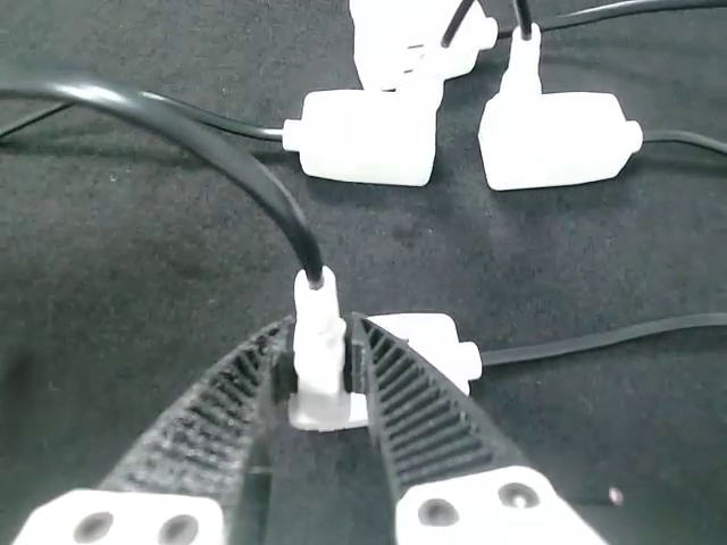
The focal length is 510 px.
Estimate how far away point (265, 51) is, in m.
0.227
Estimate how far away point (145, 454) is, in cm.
8.3
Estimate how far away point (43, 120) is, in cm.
21.3
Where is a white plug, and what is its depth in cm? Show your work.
Pixel: (561, 139)
Opposite edges: (490, 186), (575, 92)
Span in the image = √((575 - 490)² + (186 - 92)²) = 127 px
Real span ≈ 4.3 cm
Distance = focal length · real span / span in the image = 510 · 4.3 / 127 = 17.3 cm
